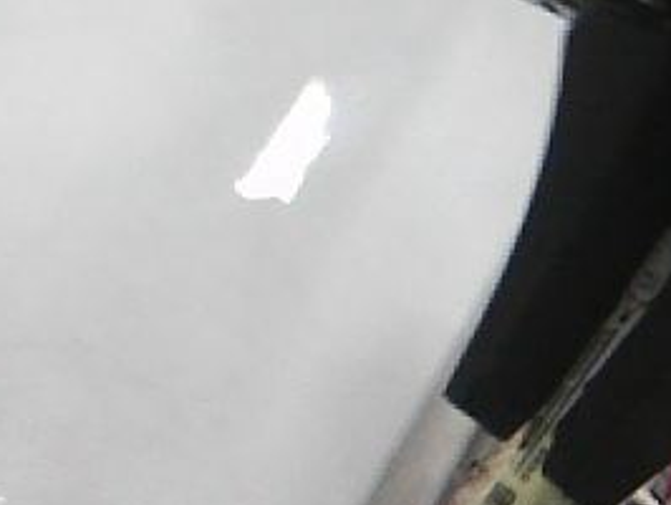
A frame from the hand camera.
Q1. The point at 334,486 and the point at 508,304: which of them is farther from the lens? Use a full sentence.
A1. Of the pair the point at 334,486 and the point at 508,304, the one farther out is the point at 334,486.

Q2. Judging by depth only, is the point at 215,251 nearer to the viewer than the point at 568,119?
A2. No

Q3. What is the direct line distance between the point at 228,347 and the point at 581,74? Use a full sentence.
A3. The Euclidean distance from the point at 228,347 to the point at 581,74 measures 15.7 centimeters.

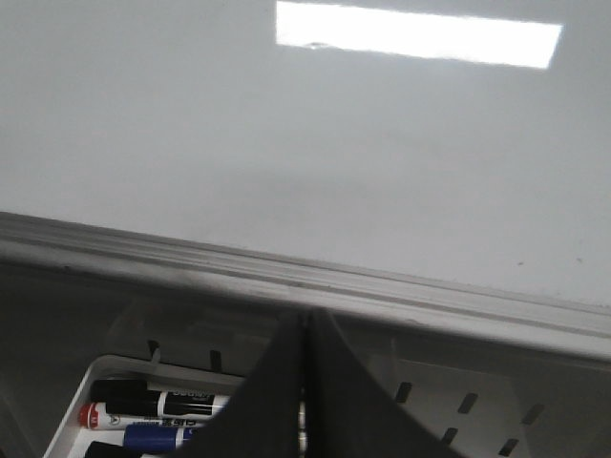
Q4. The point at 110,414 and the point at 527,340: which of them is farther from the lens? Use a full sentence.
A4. Of the pair the point at 110,414 and the point at 527,340, the one farther out is the point at 110,414.

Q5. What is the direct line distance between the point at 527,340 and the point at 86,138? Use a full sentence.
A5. The Euclidean distance from the point at 527,340 to the point at 86,138 measures 21.3 centimeters.

